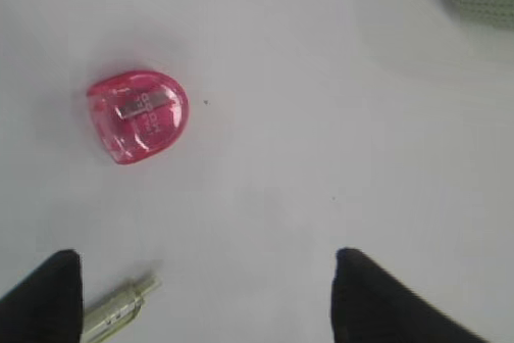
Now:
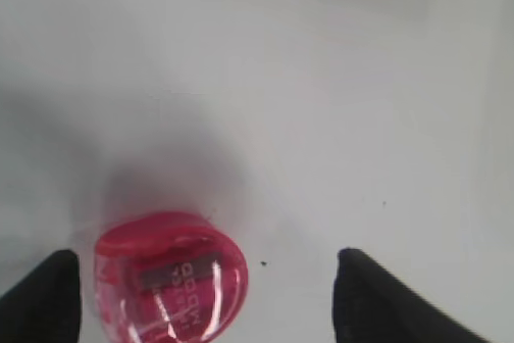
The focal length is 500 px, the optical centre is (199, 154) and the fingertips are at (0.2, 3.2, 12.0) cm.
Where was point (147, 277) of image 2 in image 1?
[122, 105]
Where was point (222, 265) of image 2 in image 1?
[169, 97]
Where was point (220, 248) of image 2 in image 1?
[167, 86]
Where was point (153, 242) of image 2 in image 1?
[123, 84]
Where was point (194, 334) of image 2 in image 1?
[155, 142]
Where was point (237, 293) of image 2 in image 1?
[181, 114]
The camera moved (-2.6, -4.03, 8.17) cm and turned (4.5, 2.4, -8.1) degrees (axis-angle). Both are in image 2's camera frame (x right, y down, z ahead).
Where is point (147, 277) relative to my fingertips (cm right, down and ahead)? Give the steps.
Same point in image 1: (122, 105)
Lens distortion: small
With the camera's turn undone = (122, 105) rotated by (-4.5, -2.4, 8.1) degrees = (106, 132)
Shift in y = 132 - 277 = -145 px
Pixels from centre = 132 - 154 = -22 px
Depth = (focal length * move down - pixels from centre * move ahead) / shift = (500 * (-4.03) - (-22) * 8.17) / (-145) = (-2015 - (-179.74)) / (-145) = -1835.26 / (-145) = 12.7 cm
Right of the camera = (x - centre x) * depth / focal length = (147 - 199) * 12.7 / 500 = -1.3 cm
Down from the camera = (y - centre y) * depth / focal length = (277 - 154) * 12.7 / 500 = 3.1 cm
Offset = (right, down, depth) - fingertips = (-1.3, 3.1, 12.7) - (0.2, 3.2, 12.0) = (-1.5, -0.1, 0.7) cm
Between the fingers? maybe
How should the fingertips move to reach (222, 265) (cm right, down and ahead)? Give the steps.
Same point in image 1: (169, 97)
Lens distortion: small
With the camera's turn undone = (169, 97) rotated by (-4.5, -2.4, 8.1) degrees = (154, 131)
Shift in y = 131 - 265 = -134 px
Pixels from centre = 131 - 154 = -23 px
Depth = (focal length * move down - pixels from centre * move ahead) / shift = (500 * (-4.03) - (-23) * 8.17) / (-134) = (-2015 - (-187.91)) / (-134) = -1827.09 / (-134) = 13.6 cm
Right of the camera = (x - centre x) * depth / focal length = (222 - 199) * 13.6 / 500 = 0.6 cm
Down from the camera = (y - centre y) * depth / focal length = (265 - 154) * 13.6 / 500 = 3.0 cm
Offset = (right, down, depth) - fingertips = (0.6, 3.0, 13.6) - (0.2, 3.2, 12.0) = (0.4, -0.2, 1.6) cm
Between the fingers? no
